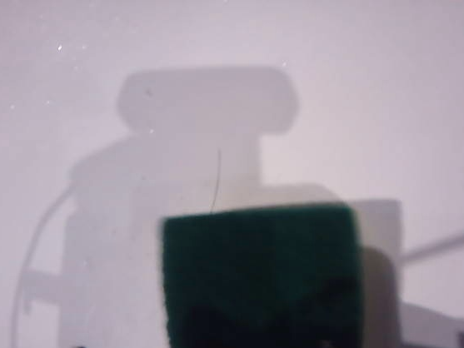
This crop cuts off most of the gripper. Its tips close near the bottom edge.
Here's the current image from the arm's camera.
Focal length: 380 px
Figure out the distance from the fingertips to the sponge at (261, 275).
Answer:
approx 4.1cm
